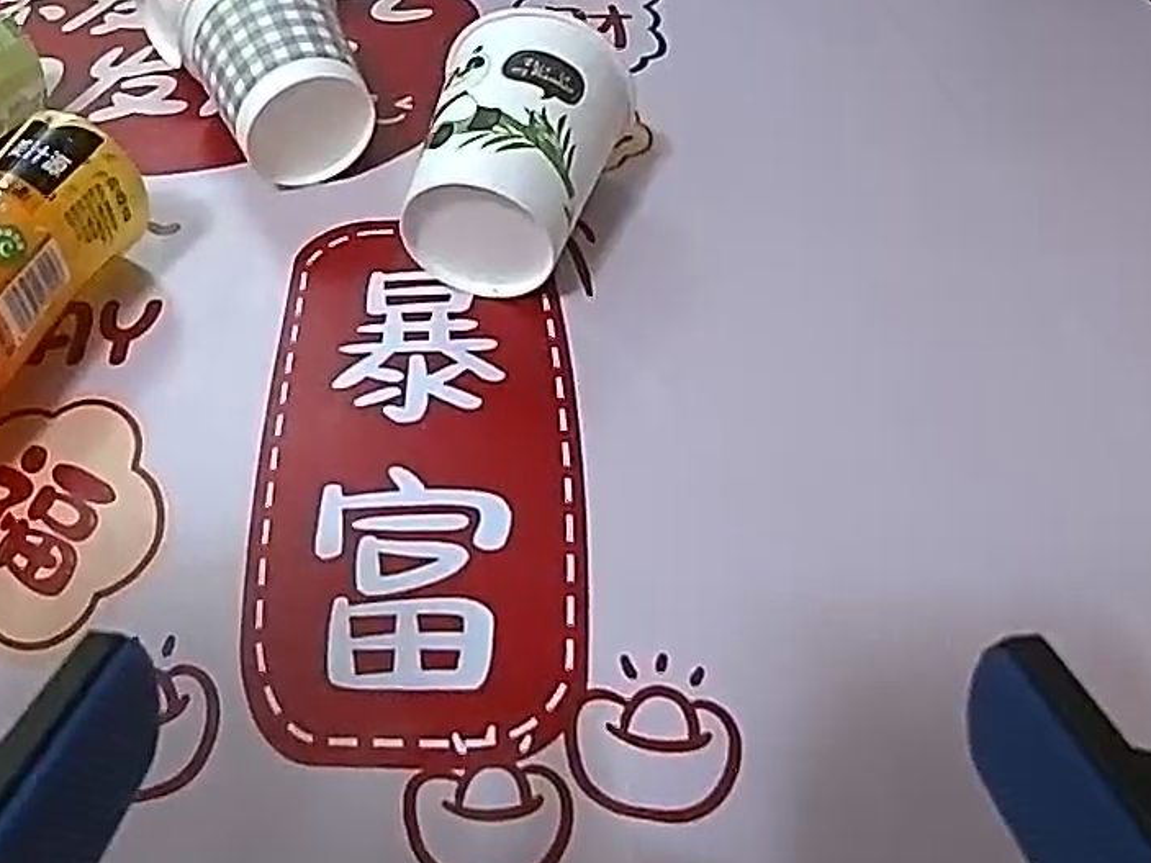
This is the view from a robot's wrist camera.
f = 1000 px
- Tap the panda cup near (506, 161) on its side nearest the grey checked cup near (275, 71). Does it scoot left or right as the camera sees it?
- right
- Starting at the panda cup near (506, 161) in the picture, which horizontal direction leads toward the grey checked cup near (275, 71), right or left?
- left
